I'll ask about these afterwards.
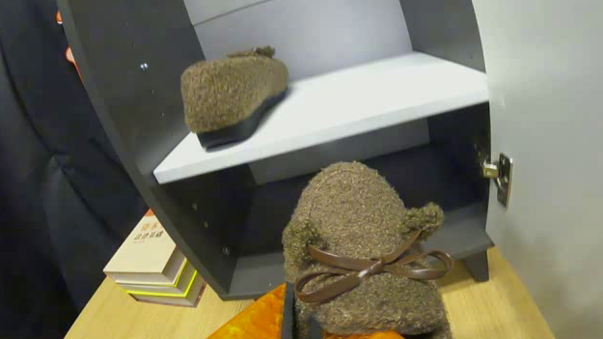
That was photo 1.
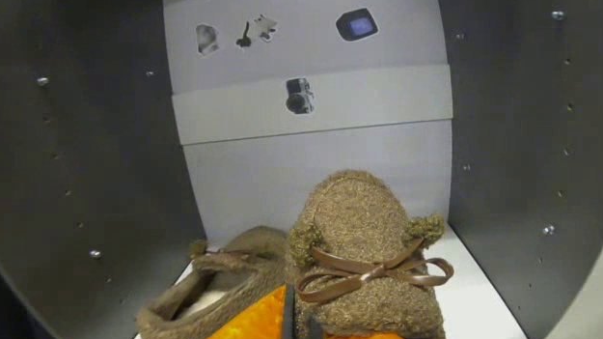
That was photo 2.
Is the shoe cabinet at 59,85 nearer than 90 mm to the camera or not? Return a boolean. false
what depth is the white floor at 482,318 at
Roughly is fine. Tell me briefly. I'd say 206 mm.
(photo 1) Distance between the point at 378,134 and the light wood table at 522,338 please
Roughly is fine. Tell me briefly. roughly 406 mm
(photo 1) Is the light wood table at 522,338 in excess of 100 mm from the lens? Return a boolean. true
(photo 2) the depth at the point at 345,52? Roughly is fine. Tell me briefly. 328 mm or so.
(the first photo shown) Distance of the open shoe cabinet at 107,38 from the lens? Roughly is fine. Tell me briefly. Looks like 222 mm.
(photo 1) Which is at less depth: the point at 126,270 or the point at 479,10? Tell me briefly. It's the point at 479,10.
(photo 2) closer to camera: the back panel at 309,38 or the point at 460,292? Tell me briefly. That would be the point at 460,292.
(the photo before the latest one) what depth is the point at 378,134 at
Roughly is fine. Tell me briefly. I'd estimate 502 mm.
